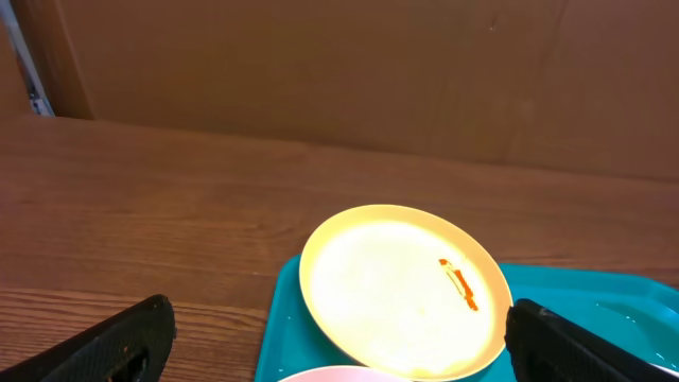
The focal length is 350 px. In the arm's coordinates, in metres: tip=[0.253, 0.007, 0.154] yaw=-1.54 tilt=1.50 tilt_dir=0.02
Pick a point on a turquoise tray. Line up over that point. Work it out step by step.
Turquoise tray: at (621, 306)
Going straight down, the gripper lands: below the image
Error right in the image ≈ 0.300 m
Error up in the image ≈ 0.173 m
Image right, in the arm's axes = (cos(yaw), sin(yaw)) = (cos(-1.54), sin(-1.54)) = (0.031, -1.000)
Image up, in the arm's axes = (-sin(yaw), cos(yaw)) = (1.000, 0.031)
Move = error right * image right + error up * image up = 0.300 * (0.031, -1.000) + 0.173 * (1.000, 0.031) = (0.182, -0.295) m
New position = tip + move = (0.253, 0.007) + (0.182, -0.295) = (0.435, -0.288) m
Length of the move = sqrt(0.182^2 + (-0.295)^2) = 0.347 m
Lined up before the move (within 0.02 m)? 0.347 >= 0.02, so no
